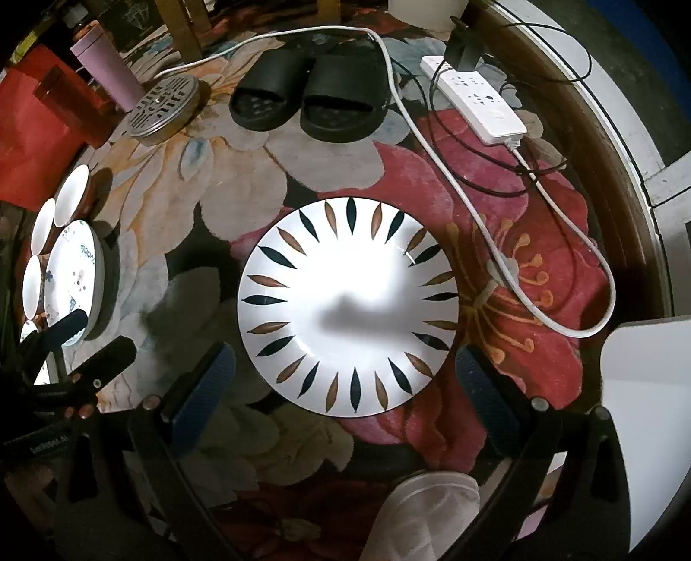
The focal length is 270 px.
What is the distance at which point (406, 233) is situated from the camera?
0.810ft

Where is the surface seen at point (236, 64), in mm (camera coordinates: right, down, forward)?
(-183, -368, 328)

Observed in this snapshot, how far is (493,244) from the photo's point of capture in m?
0.243

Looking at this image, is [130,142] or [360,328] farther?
[130,142]

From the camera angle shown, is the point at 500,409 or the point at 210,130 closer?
the point at 500,409

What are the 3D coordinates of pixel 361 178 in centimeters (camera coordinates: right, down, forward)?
(2.3, -10.6, 28.0)

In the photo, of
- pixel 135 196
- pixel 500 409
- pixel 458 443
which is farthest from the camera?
pixel 135 196

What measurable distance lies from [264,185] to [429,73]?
0.301 metres

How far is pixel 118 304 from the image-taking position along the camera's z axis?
0.839 feet

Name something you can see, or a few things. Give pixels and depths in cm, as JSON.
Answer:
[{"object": "leaf-rimmed plate", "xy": [348, 302], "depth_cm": 25.2}, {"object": "rug", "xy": [268, 181], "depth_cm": 28.0}]

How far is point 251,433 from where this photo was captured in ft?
0.750

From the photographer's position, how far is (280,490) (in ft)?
0.695

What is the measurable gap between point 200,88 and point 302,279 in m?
0.384

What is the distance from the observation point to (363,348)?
0.794 feet

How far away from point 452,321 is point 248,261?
0.192 metres

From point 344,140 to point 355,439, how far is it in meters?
0.327

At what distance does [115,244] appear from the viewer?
271mm

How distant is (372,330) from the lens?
0.246 metres
